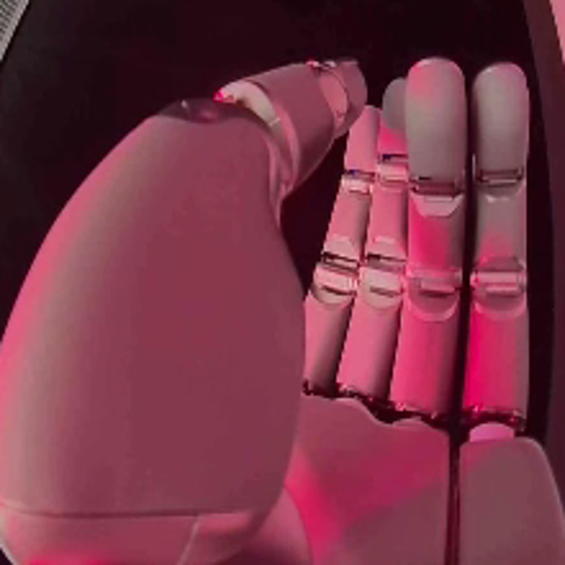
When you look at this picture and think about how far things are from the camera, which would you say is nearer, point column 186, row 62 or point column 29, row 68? point column 186, row 62
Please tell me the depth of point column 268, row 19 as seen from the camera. ~69.2 cm
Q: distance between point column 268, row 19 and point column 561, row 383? ~76.2 cm
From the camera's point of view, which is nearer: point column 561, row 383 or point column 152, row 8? point column 561, row 383
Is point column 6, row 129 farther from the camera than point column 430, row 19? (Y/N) Y
